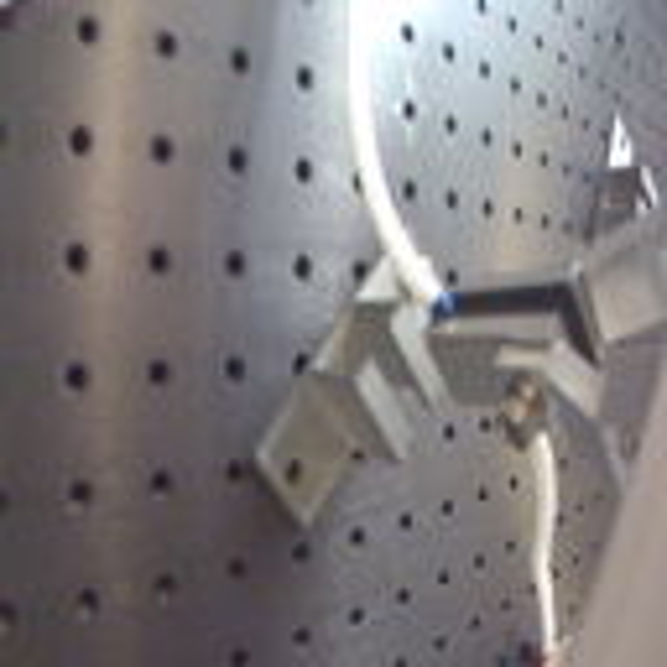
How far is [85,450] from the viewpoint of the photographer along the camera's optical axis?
0.141m

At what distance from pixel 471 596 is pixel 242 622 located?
122mm

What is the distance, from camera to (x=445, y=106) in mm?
222

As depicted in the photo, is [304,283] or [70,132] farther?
[304,283]

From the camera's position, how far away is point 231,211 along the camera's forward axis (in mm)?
166

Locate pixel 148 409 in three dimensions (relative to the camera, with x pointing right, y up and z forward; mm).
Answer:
(-55, -16, 152)

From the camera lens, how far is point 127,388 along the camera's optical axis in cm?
14.9

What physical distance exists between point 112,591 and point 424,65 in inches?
7.37

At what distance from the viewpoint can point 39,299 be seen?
5.20 inches

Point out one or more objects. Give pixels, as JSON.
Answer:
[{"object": "cord", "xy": [372, 184]}]

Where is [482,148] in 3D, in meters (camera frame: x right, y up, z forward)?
(0.065, 0.064, 0.237)

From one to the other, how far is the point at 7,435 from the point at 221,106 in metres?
0.096

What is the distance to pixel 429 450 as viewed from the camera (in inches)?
8.77

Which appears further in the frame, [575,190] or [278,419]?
[575,190]

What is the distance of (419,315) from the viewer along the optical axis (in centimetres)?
21.0

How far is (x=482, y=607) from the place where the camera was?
0.824ft

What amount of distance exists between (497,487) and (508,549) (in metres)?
0.035

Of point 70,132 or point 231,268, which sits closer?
point 70,132
